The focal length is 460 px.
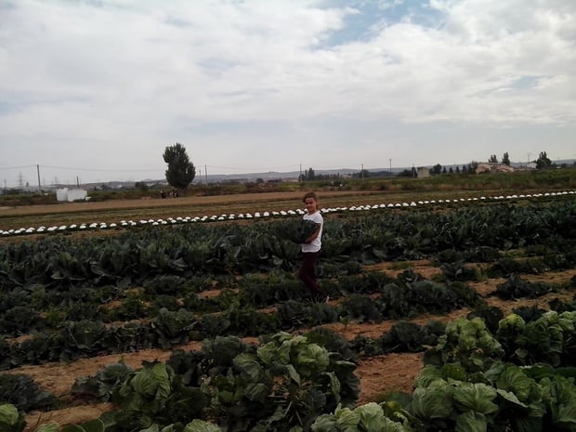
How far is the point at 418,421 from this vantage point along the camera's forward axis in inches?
91.0

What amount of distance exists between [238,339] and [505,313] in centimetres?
448

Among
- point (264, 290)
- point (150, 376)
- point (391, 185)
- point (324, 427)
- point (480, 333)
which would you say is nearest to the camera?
point (324, 427)

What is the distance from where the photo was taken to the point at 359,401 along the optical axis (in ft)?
13.6

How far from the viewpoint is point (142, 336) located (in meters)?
6.05

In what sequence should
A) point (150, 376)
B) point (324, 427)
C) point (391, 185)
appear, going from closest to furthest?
point (324, 427)
point (150, 376)
point (391, 185)

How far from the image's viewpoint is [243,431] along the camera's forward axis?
2.79m

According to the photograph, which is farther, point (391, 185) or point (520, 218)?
point (391, 185)

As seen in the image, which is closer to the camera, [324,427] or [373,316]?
[324,427]

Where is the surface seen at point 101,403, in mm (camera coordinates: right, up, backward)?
(-1785, -1799, -4375)

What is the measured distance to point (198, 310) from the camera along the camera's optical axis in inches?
291

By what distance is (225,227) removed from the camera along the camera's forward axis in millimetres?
13914

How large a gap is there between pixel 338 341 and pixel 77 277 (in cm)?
674

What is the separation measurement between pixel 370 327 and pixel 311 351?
11.9 ft

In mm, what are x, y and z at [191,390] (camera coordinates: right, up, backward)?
(-601, -1093, -2855)

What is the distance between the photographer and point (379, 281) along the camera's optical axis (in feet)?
26.7

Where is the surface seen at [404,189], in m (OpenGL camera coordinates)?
(12.04, 2.78, -47.16)

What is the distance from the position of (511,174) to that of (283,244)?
52.4 metres

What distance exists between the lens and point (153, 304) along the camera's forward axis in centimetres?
738

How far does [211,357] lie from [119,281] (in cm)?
593

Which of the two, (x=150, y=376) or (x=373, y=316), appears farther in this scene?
(x=373, y=316)

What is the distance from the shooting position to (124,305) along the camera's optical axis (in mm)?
7387

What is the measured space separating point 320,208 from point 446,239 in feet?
50.3
